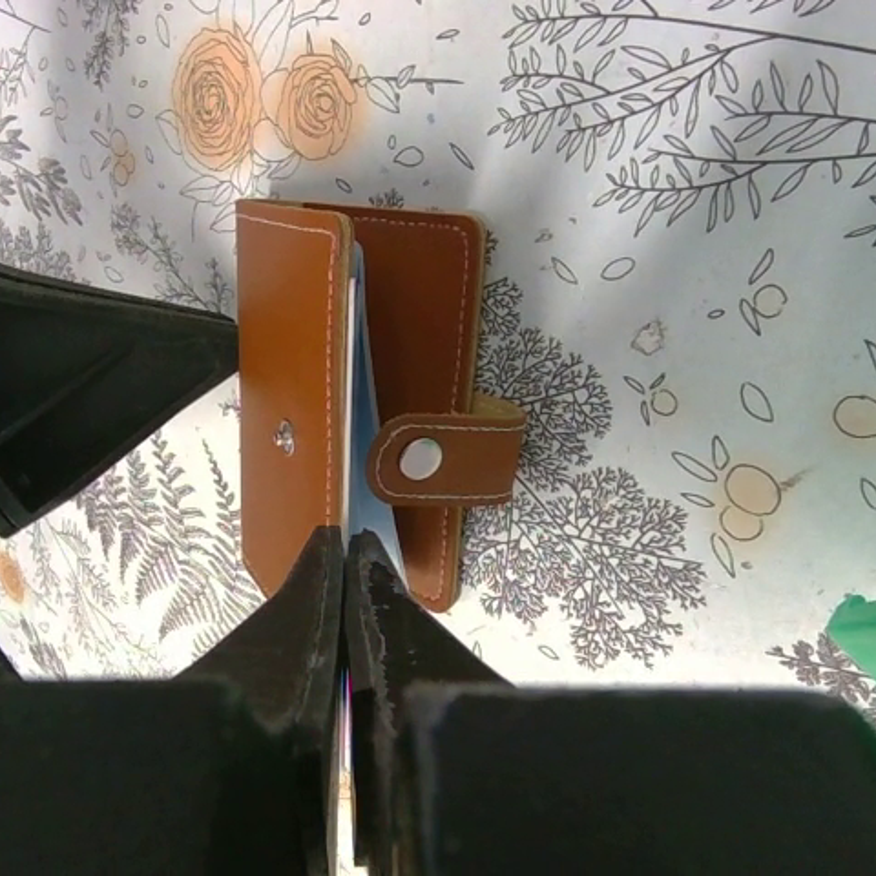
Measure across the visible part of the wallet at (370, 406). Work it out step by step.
True size ≈ 6.7 cm
Edges: (241, 406), (515, 406)
Size in pixels = 515 - 241 = 274 px
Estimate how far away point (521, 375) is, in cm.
18.5
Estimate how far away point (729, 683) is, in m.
0.17
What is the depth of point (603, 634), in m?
0.19
